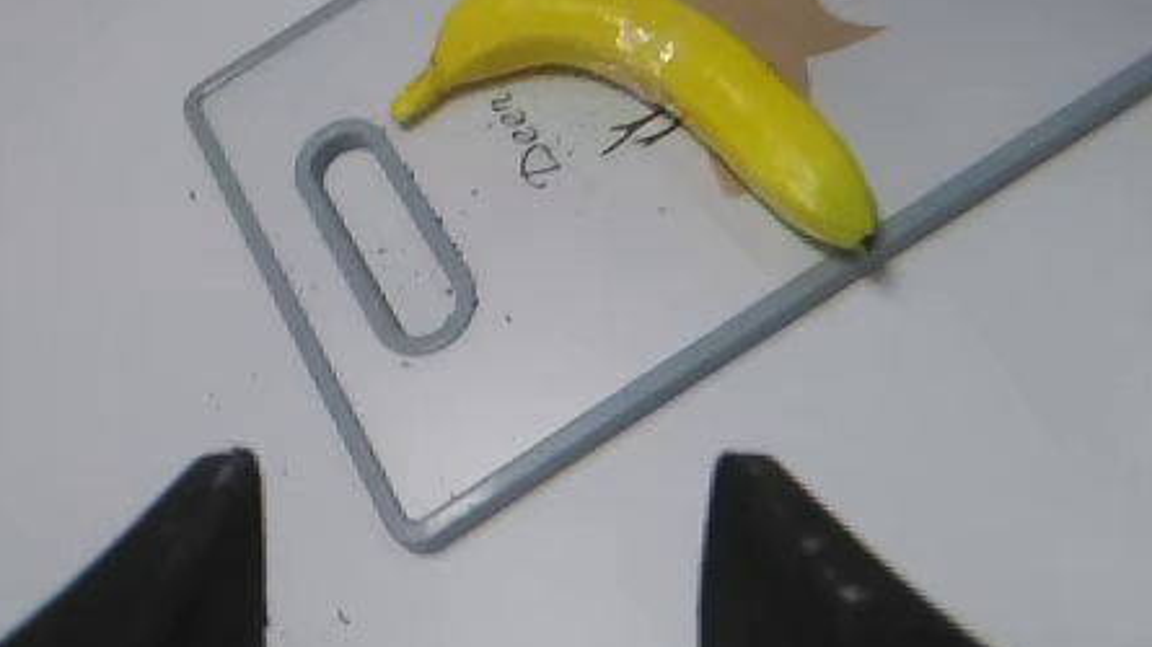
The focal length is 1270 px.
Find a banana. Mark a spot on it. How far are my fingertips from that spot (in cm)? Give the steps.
Where the fingertips would meet: pixel (476, 541), depth ≈ 12.0 cm
Banana: pixel (609, 27), depth ≈ 46.7 cm
Ahead = object depth − fingertip depth = 46.7 − 12.0 = 34.7 cm
Right of the fingertips ≈ 5.5 cm
Down from the fingertips ≈ -9.7 cm
Straight-line distance = √(ahead² + right² + down²) = √(34.7² + 5.5² + (-9.7)²) = 36.4 cm
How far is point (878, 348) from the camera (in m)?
0.421
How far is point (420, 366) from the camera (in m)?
0.460
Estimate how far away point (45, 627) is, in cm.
8.6
